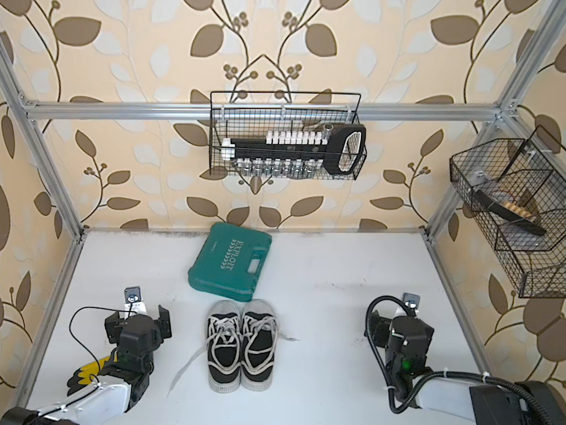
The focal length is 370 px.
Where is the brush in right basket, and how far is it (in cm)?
(502, 204), 76.1 cm
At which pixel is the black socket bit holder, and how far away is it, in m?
(338, 150), 0.856 m
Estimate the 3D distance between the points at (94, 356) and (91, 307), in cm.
9.5
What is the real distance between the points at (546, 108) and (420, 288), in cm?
51.9
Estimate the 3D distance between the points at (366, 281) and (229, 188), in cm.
49.9
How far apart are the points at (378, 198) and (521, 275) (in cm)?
56.8
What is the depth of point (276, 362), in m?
0.933
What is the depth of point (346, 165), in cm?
86.2
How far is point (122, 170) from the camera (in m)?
1.089
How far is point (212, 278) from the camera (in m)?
1.049
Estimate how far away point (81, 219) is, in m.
1.250
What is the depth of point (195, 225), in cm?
121.8
